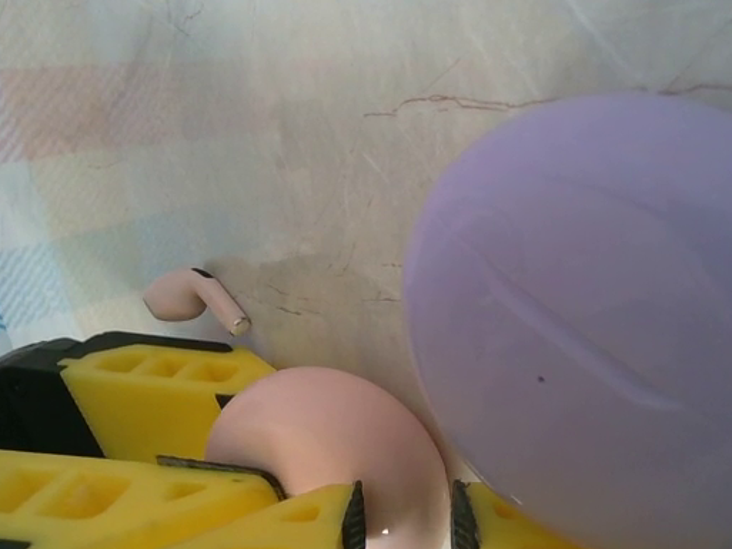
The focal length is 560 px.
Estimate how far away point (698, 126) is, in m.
0.045
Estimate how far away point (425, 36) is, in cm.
7.7
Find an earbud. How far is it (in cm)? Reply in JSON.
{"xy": [180, 295], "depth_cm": 15.1}
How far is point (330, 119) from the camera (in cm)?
9.7
